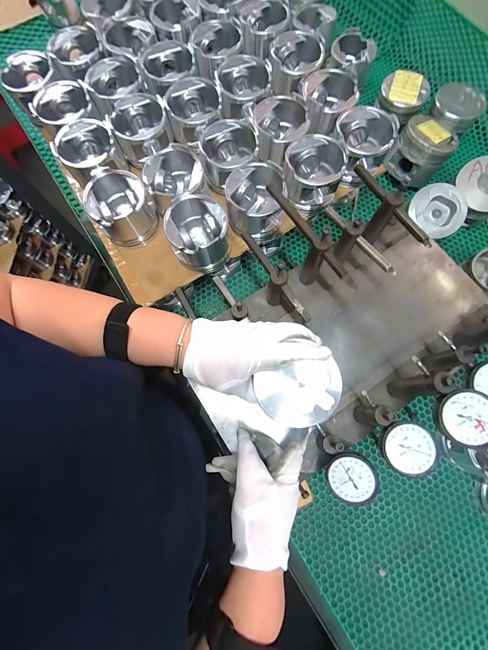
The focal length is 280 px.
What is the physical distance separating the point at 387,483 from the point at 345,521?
0.312ft

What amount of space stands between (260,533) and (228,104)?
619 millimetres

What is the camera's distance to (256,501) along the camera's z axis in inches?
10.80

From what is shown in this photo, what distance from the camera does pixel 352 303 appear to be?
42.4 centimetres

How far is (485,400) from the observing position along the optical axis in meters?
0.283

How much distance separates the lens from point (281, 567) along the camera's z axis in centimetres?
26.5

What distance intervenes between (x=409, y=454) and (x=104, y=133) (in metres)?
0.658

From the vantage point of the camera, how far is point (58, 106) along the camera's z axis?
20.22 inches

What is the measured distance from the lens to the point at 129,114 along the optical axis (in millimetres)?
497

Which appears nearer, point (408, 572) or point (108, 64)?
point (408, 572)

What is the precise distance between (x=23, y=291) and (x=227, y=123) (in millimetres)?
402

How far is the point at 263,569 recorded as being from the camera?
10.15 inches

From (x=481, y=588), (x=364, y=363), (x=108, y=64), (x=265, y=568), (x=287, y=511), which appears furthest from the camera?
(x=108, y=64)

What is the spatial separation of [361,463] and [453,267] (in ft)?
1.079

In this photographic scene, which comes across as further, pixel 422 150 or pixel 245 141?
pixel 422 150

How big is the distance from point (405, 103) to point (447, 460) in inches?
27.09

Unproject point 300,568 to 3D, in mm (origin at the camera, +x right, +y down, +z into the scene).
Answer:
(95, 413, 483)

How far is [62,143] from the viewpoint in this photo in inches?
18.83

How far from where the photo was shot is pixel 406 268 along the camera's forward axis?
0.438 metres

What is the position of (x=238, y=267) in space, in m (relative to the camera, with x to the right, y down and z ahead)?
(-0.012, -0.118, 0.582)

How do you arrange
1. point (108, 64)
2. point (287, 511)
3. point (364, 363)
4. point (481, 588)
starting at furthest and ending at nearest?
1. point (108, 64)
2. point (481, 588)
3. point (364, 363)
4. point (287, 511)

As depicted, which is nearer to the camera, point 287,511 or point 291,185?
point 287,511

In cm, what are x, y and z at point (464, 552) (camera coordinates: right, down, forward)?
(35.7, 36.9, 46.1)
